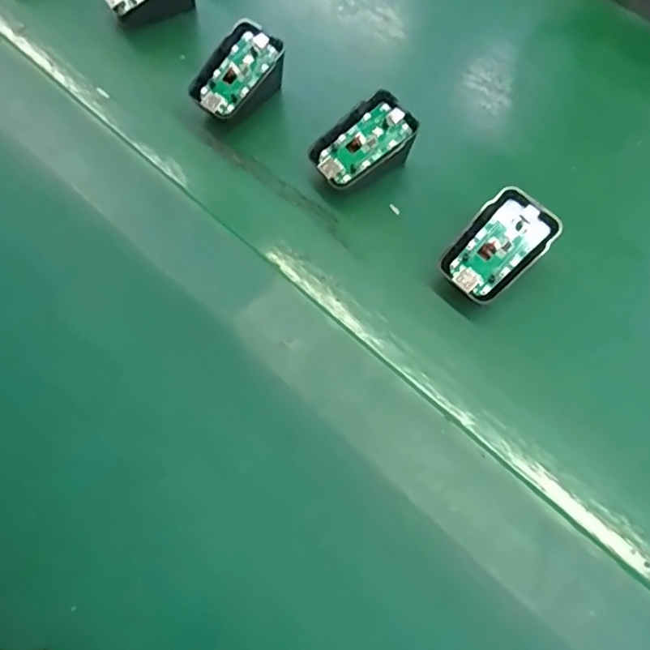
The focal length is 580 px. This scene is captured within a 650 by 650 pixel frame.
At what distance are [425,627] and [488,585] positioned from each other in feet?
0.126

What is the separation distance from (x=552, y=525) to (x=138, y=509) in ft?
0.733

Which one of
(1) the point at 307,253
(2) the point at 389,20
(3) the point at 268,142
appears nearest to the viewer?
(1) the point at 307,253

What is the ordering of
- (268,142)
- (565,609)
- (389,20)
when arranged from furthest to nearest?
(389,20), (268,142), (565,609)

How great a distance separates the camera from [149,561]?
31.7 centimetres

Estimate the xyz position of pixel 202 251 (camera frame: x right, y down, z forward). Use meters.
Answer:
(-0.079, -0.047, 0.376)

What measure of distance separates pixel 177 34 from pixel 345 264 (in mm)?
298

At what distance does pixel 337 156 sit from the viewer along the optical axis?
1.277ft

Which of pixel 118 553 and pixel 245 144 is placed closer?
pixel 118 553

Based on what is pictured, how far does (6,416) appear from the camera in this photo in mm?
352

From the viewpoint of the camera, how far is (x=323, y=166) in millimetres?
386

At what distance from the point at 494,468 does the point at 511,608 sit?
6.9 cm

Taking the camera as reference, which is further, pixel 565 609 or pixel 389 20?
pixel 389 20

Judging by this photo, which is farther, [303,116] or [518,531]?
[303,116]

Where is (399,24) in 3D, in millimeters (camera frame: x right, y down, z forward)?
(60, -241, 467)

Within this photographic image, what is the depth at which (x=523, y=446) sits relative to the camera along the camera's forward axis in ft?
1.093

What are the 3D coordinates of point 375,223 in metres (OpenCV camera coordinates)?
(0.035, -0.069, 0.397)

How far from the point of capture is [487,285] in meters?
0.352

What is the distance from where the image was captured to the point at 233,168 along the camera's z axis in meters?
0.408

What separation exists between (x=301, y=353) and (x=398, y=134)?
0.161 metres

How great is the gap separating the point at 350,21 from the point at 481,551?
15.94 inches

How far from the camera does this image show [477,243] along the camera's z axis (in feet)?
1.177

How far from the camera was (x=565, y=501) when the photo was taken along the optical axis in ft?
1.052
